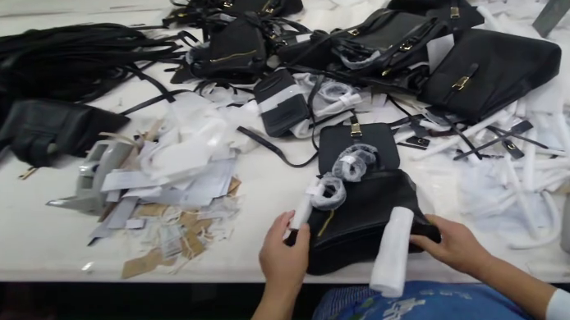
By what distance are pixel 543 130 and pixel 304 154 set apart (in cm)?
58.8

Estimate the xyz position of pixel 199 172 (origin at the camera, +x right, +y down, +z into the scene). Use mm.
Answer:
(-190, 34, 715)

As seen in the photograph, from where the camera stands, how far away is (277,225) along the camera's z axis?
1.601ft

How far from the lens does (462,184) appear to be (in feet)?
1.672

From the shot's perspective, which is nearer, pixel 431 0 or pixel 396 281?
pixel 396 281

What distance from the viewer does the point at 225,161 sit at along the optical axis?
73.7cm

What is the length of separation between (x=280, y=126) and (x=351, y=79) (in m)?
0.254

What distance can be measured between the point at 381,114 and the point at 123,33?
1.078m

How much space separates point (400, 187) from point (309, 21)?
89.5 cm

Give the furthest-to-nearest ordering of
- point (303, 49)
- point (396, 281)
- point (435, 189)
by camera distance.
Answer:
point (303, 49), point (435, 189), point (396, 281)

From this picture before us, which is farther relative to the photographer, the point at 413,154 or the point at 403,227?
the point at 413,154

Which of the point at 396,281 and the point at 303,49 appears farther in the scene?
the point at 303,49

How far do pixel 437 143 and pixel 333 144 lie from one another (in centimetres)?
26.4

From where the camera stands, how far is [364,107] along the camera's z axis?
2.277ft

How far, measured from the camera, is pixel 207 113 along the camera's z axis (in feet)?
2.542

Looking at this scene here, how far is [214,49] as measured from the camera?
895 mm

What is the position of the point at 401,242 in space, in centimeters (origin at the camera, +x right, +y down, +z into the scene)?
(14.4, 13.8, 31.8)

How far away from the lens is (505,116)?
47.9cm

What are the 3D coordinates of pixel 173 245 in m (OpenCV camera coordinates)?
(-0.220, 0.236, 0.692)

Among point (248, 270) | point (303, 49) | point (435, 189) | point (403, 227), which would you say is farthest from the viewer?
point (303, 49)

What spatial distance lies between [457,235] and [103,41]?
1.306m

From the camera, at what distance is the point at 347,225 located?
0.442 m

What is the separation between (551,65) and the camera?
38.3cm
